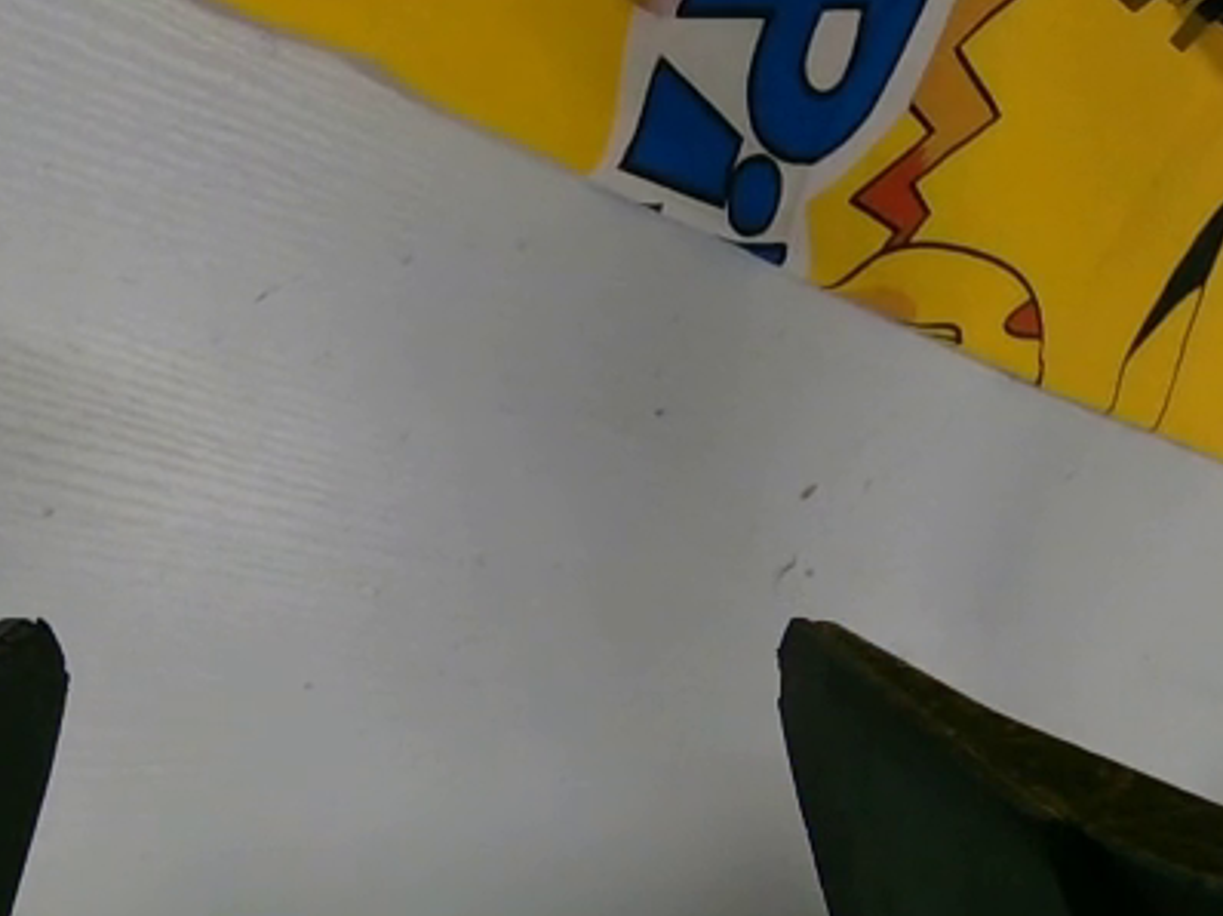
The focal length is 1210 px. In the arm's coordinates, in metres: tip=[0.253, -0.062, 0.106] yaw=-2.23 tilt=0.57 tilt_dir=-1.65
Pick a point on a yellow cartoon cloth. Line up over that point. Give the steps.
Yellow cartoon cloth: pixel (895, 96)
Spot straight below the gripper: (177, 342)
Error right in the image ~ 0.170 m
Error up in the image ~ 0.023 m
Image right, in the arm's axes = (cos(yaw), sin(yaw)) = (cos(-2.23), sin(-2.23)) = (-0.612, -0.790)
Image up, in the arm's axes = (-sin(yaw), cos(yaw)) = (0.790, -0.612)
Move = error right * image right + error up * image up = 0.170 * (-0.612, -0.790) + 0.023 * (0.790, -0.612) = (-0.086, -0.148) m
New position = tip + move = (0.253, -0.062) + (-0.086, -0.148) = (0.167, -0.210) m
Distance to move = sqrt((-0.086)**2 + (-0.148)**2) = 0.171 m
Lined up already (within 0.02 m)? 0.171 >= 0.02, so no
